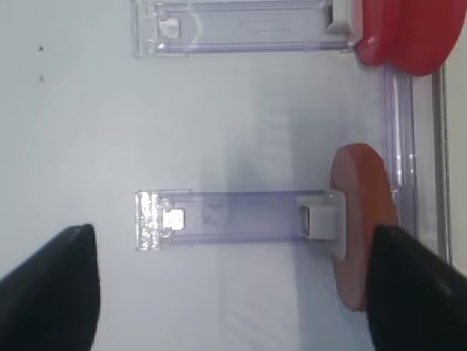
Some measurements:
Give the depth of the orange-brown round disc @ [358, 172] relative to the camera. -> 28.0 cm
